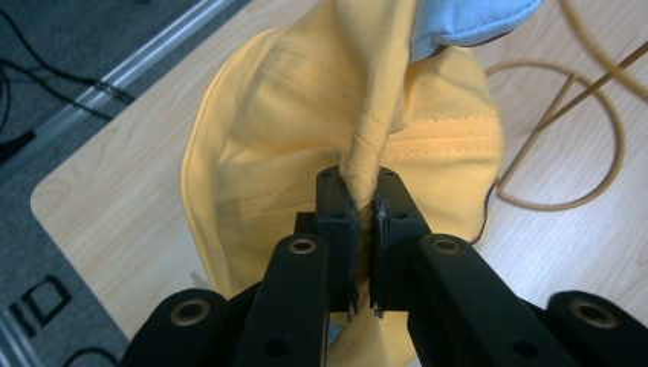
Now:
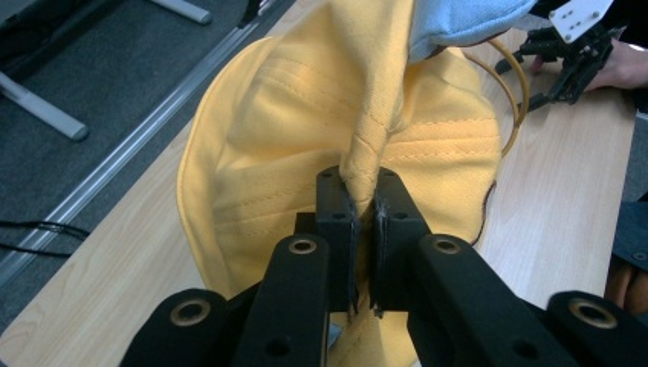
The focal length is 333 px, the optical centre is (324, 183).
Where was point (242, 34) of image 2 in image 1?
out of view
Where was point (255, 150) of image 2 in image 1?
moved
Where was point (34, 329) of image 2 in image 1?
[69, 190]
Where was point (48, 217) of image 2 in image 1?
[104, 78]
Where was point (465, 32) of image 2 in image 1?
moved
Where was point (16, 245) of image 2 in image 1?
[73, 99]
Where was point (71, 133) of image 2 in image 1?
out of view
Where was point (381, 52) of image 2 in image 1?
moved
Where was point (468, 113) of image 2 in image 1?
moved
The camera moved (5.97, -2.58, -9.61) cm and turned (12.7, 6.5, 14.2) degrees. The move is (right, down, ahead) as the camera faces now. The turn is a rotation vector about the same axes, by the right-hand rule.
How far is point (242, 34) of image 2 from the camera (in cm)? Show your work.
Same point in image 1: out of view, so can't triangulate
Estimated depth ≈ 149.5 cm
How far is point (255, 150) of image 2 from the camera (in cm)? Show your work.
Same point in image 1: it moved, so can't triangulate
Estimated depth ≈ 15.5 cm
